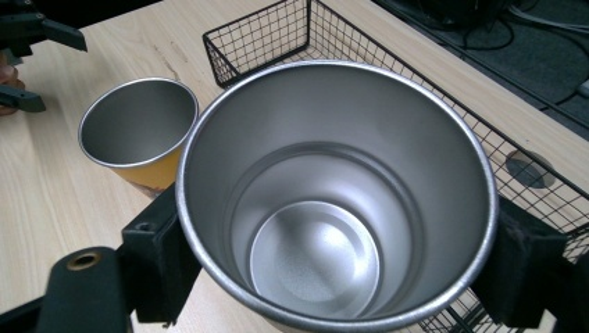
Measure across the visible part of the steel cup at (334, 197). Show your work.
Actual span ≈ 7.2 cm
Endpoints: (177, 197), (498, 197)
Apparent span = 498 − 177 = 321 px
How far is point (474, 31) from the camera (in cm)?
151.4
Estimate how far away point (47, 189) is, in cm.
31.7
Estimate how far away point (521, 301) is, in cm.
6.5
